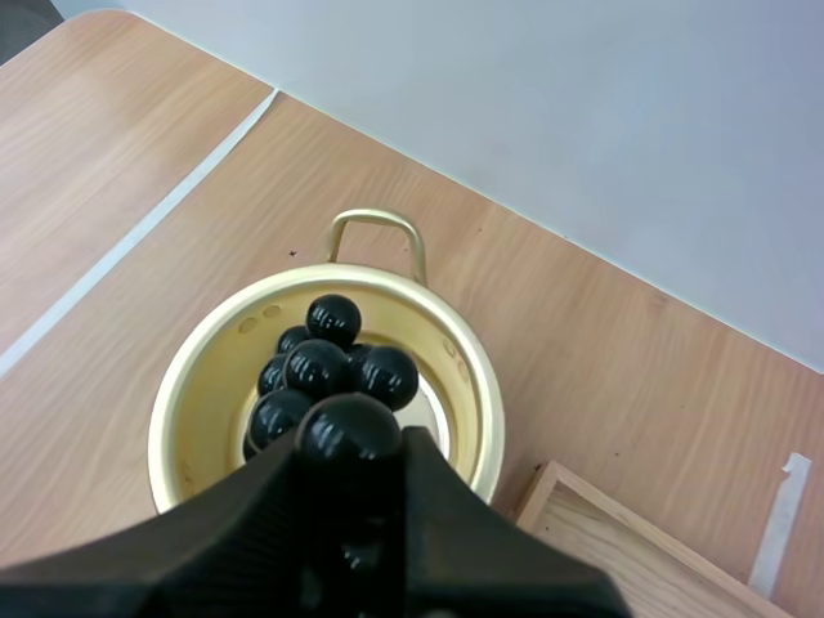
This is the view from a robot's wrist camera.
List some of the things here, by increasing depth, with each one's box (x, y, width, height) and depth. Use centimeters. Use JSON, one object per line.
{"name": "gold metal pot", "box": [148, 210, 357, 302], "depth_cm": 25.3}
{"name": "wooden tray", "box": [516, 462, 275, 156], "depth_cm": 26.1}

